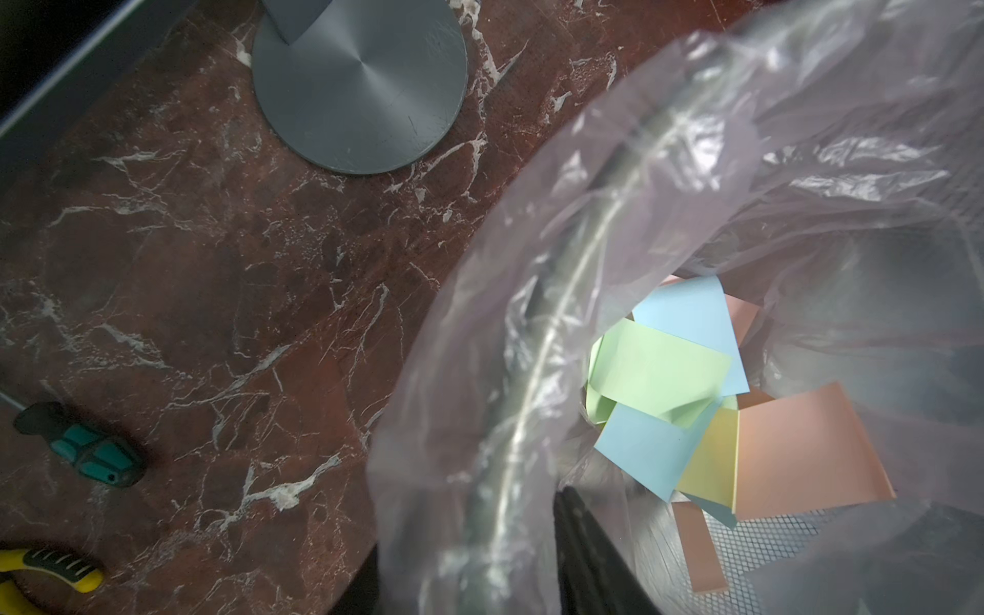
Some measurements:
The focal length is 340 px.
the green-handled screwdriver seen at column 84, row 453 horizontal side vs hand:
left
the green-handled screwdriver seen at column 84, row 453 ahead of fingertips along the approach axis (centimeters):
13.0
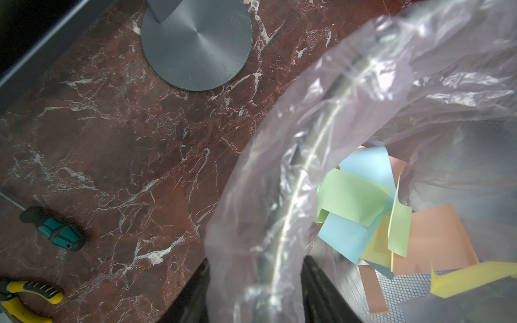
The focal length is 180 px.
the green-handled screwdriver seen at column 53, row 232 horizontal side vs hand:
left
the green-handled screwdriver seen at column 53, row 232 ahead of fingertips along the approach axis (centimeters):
13.9
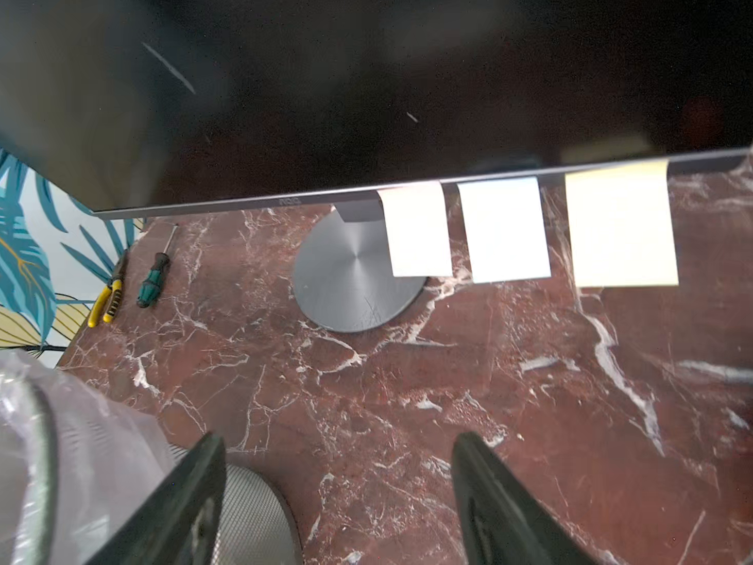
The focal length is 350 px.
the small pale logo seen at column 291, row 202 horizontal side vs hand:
left
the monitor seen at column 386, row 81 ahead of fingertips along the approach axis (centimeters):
16.5
